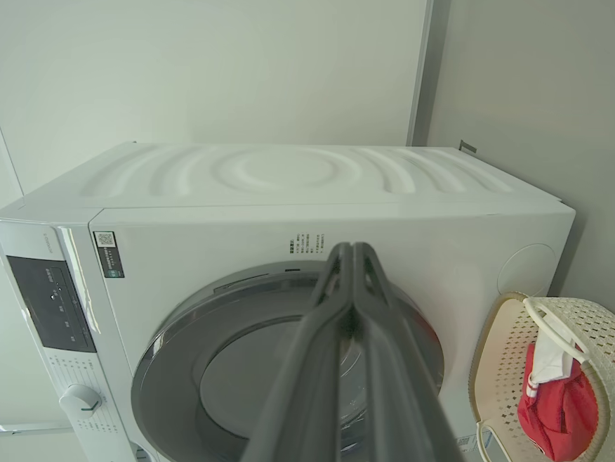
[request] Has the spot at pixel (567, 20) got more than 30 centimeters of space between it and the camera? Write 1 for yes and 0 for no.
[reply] 1
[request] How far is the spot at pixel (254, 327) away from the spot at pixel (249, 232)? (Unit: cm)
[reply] 14.3
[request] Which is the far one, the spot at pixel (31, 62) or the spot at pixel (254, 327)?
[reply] spot at pixel (31, 62)
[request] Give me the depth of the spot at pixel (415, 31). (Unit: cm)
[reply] 93.8
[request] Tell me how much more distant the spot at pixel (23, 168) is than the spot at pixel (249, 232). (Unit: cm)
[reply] 54.3
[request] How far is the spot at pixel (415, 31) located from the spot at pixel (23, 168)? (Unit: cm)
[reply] 114.3
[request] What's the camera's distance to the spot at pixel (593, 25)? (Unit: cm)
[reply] 52.3
